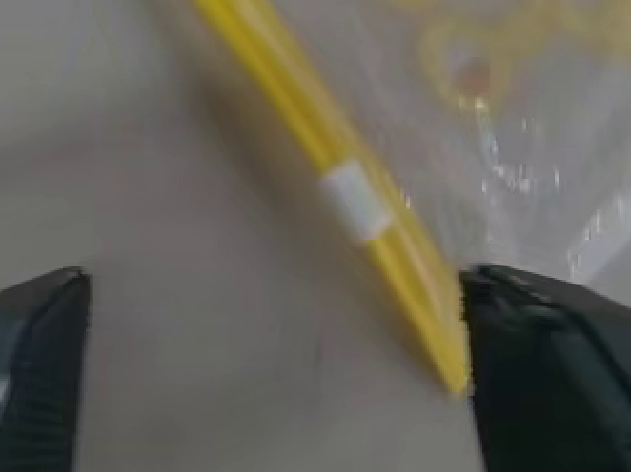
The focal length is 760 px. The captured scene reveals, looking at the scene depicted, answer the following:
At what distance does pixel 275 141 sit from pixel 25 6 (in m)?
0.044

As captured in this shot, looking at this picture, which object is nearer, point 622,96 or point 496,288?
point 496,288

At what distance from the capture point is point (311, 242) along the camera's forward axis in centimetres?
11.6

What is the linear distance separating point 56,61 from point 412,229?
2.42 inches

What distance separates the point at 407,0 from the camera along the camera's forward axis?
5.36 inches

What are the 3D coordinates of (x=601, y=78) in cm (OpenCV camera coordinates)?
(5.3, -3.0, 14.9)

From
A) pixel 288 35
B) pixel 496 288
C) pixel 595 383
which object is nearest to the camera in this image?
pixel 595 383

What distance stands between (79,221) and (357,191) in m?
0.043

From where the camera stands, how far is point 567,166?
0.138 m

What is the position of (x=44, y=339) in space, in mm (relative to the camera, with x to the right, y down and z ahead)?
(-28, 11, 76)

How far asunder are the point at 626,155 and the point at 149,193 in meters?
0.088

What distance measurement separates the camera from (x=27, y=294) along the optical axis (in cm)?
8.5

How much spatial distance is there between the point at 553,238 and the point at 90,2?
8.6 cm

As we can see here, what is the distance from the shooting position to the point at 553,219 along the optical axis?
134 mm

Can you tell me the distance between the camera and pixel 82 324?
3.80 inches

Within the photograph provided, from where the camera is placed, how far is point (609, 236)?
0.449 feet

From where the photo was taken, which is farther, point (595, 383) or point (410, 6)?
point (410, 6)

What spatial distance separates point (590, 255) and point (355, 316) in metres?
0.045

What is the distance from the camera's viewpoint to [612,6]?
6.13 inches

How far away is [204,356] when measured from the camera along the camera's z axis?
104 millimetres

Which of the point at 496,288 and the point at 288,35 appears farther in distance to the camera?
the point at 288,35

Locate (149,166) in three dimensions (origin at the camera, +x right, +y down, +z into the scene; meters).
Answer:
(-0.025, -0.010, 0.110)

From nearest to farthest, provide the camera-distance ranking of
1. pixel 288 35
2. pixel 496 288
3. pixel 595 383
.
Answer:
pixel 595 383 → pixel 496 288 → pixel 288 35
